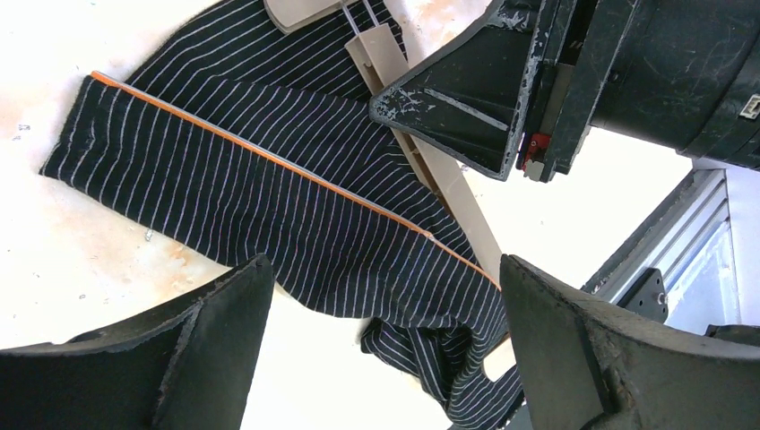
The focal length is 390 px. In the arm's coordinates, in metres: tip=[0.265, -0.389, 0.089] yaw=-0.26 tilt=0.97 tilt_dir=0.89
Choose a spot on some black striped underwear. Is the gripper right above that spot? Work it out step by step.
Black striped underwear: at (228, 148)
Spot straight below the gripper: (330, 251)
Error right in the image ≈ -0.049 m
Error up in the image ≈ 0.048 m
Image right, in the arm's axes = (cos(yaw), sin(yaw)) = (cos(-0.26), sin(-0.26)) = (0.966, -0.257)
Image up, in the arm's axes = (-sin(yaw), cos(yaw)) = (0.257, 0.966)
Move = error right × image right + error up × image up = -0.049 × (0.966, -0.257) + 0.048 × (0.257, 0.966) = (-0.035, 0.059) m
Goal = tip + move = (0.265, -0.389) + (-0.035, 0.059) = (0.230, -0.330) m
Length of the move = √((-0.035)² + 0.059²) = 0.069 m
Lined up (within 0.02 m)? 0.069 ≥ 0.02, so no
